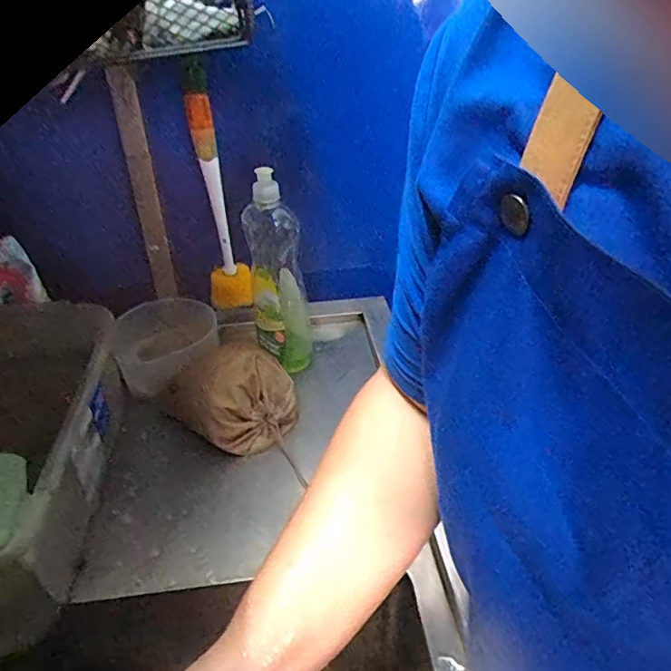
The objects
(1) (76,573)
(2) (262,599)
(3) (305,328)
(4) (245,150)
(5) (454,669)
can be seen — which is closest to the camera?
(2) (262,599)

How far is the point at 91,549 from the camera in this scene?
0.512 metres

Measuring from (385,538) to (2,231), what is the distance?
585 mm

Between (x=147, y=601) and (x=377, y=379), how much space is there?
315 mm

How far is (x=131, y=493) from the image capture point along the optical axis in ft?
1.896

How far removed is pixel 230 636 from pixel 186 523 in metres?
0.262

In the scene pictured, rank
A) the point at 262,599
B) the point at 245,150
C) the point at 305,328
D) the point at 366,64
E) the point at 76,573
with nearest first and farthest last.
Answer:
the point at 262,599, the point at 76,573, the point at 366,64, the point at 245,150, the point at 305,328

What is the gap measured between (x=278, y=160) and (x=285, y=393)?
27.9 centimetres

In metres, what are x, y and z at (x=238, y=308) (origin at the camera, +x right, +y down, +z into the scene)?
(-0.145, -0.040, 0.787)

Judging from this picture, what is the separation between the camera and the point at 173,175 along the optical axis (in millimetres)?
721

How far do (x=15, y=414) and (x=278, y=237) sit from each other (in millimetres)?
427

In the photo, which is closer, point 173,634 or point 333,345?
point 173,634

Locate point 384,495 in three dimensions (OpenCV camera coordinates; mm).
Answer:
(31, 102, 332)

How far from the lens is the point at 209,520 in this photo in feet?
1.801

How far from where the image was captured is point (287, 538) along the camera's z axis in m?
0.335

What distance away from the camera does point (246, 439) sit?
61.6 cm

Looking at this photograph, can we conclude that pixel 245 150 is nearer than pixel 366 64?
No

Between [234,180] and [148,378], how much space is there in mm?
281

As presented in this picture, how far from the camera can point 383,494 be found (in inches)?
13.10

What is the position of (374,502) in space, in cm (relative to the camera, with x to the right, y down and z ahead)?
(2.5, 10.6, 33.0)

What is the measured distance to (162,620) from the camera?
0.497 meters

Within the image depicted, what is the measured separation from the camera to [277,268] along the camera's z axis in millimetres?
671

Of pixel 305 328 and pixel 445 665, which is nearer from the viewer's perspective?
pixel 445 665
